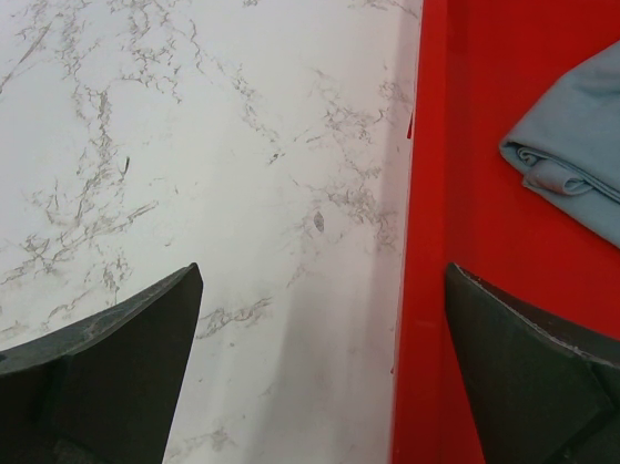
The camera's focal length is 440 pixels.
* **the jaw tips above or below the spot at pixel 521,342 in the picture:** above
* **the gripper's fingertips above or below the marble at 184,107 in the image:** below
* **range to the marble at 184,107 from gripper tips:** 7.9 inches
